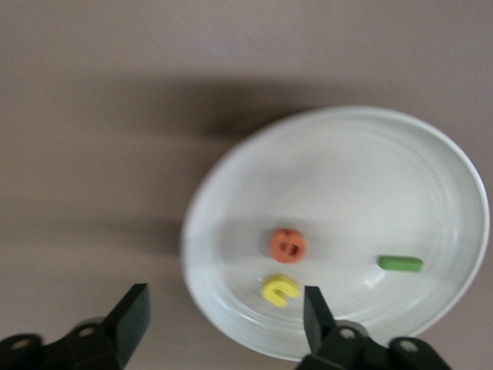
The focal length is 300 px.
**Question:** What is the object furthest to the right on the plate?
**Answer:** It is a small green stick-shaped piece with rounded ends.

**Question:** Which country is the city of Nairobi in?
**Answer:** Kenya

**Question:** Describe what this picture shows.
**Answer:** A white plate holding three small orange, yellow and green objects sits on a plain brownish surface, with two black gripper fingers at the bottom edge.

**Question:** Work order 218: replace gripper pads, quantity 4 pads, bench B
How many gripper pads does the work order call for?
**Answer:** 4 pads

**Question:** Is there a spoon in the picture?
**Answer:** No, there isn't.

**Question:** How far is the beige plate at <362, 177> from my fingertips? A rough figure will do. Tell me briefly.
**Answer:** The fingertips are 11cm from the beige plate at <362, 177>.

